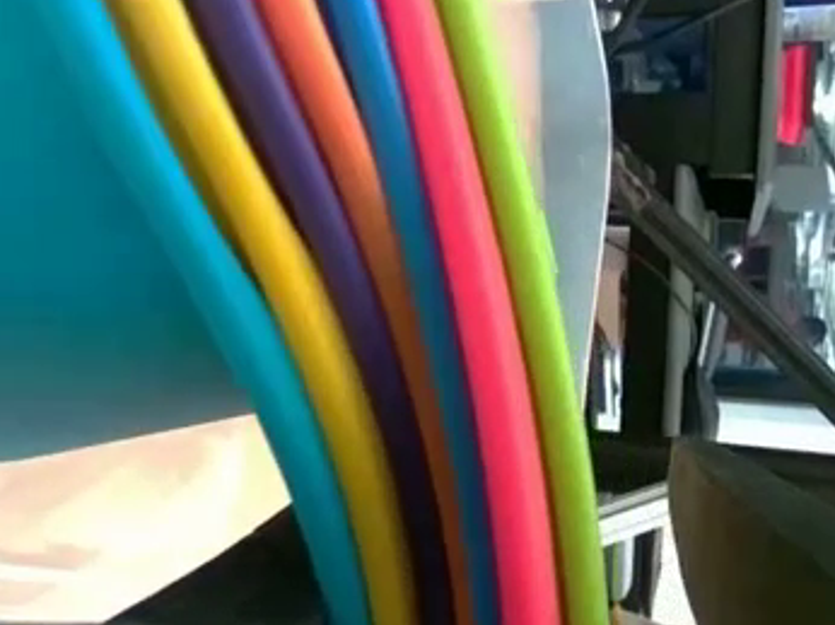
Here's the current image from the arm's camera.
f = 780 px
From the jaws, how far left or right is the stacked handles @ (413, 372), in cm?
1.4 cm to the left
